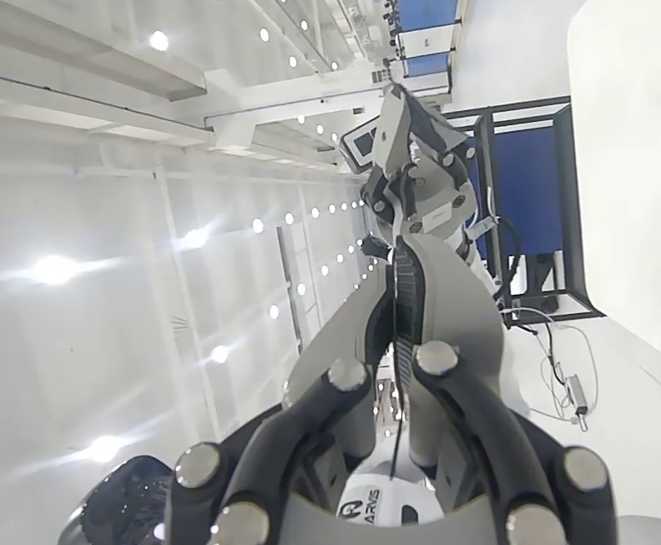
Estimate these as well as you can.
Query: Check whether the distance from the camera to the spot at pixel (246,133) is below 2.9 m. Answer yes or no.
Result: no
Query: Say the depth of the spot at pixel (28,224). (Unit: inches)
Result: 139.7 in
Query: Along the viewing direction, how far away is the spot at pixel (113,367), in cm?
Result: 408.4 cm
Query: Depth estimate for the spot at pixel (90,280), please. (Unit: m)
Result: 3.962 m
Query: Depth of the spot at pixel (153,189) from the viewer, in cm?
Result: 465.5 cm
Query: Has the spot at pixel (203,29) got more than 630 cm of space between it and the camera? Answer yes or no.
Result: no
